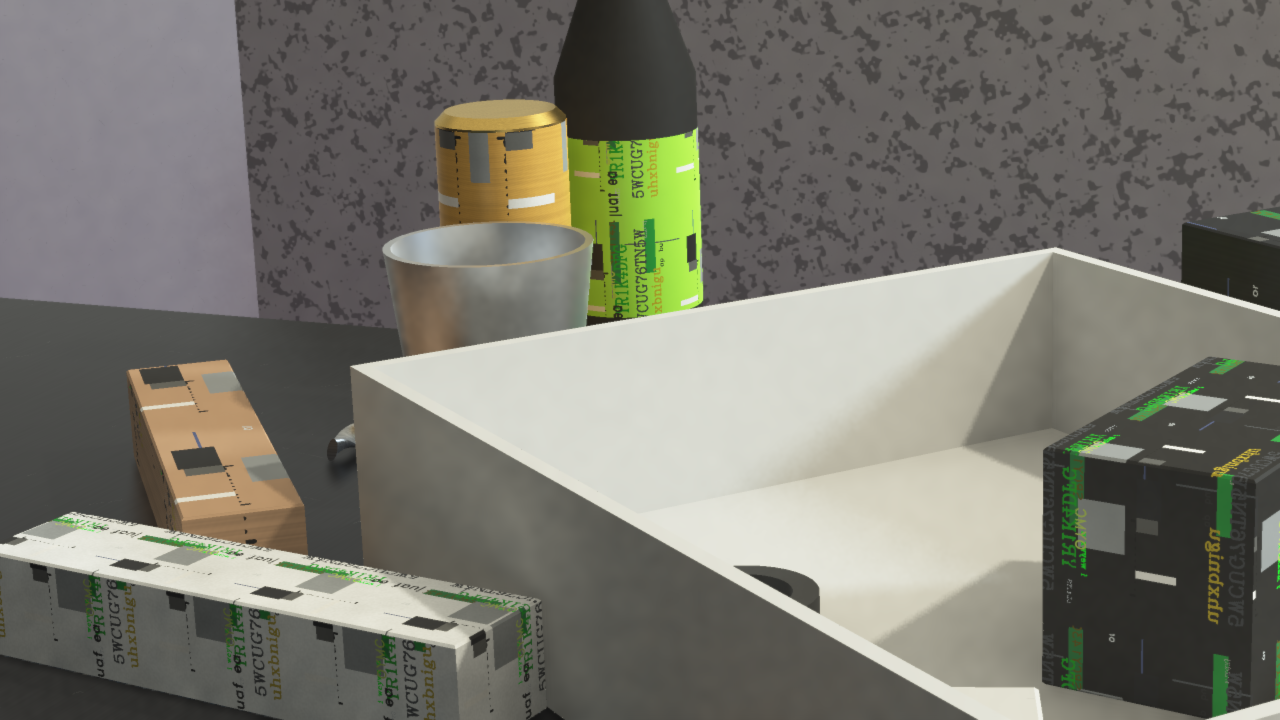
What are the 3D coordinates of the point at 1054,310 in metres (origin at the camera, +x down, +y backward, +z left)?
(-0.020, -1.019, -0.163)

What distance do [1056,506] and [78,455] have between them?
462 mm

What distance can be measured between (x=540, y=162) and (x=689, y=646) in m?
0.368

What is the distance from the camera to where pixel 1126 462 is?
74.3 centimetres

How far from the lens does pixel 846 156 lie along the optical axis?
150.8cm

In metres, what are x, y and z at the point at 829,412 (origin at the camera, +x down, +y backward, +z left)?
(0.020, -0.979, -0.072)

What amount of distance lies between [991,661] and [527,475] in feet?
0.511

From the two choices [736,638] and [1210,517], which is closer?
[736,638]

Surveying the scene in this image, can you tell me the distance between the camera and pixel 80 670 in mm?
823

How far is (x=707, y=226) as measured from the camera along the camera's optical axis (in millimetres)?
1556

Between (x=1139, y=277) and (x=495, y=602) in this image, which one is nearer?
(x=495, y=602)

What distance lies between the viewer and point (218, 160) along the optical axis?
153.34 inches

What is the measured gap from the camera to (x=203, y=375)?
102.9cm

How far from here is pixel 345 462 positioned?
103.6 cm

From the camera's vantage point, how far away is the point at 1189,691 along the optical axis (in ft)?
2.455

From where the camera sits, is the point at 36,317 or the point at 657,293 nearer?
the point at 657,293

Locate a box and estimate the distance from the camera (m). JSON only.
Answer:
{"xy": [211, 458], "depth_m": 0.919}

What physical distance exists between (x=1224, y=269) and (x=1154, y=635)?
32.1cm
